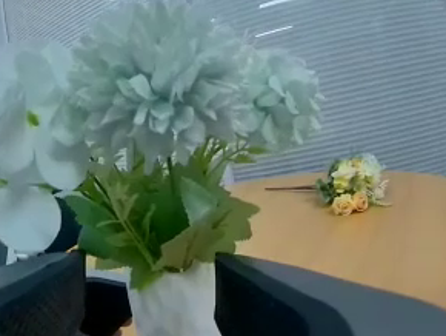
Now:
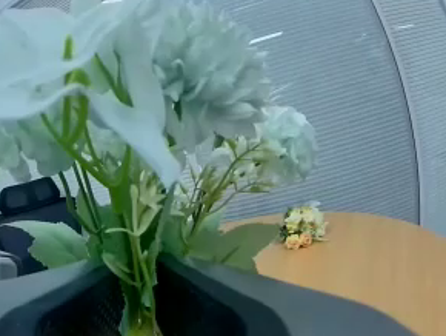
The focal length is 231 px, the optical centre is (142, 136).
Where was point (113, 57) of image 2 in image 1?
moved
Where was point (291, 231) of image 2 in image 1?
[340, 191]
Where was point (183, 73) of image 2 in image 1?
moved
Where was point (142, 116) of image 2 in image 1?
moved
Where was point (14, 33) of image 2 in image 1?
moved
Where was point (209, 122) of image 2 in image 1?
moved
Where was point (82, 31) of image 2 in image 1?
moved
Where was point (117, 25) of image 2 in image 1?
moved
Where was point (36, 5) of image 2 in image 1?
out of view
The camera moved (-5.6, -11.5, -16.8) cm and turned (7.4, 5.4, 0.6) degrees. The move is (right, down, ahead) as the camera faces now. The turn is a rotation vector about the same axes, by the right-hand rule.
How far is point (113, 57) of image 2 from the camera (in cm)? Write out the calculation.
Match in image 1: it moved, so can't triangulate
Depth ≈ 8.6 cm
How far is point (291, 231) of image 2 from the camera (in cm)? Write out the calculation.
Match in image 1: (340, 191)
Lens distortion: too large to triangulate
Depth ≈ 58.8 cm
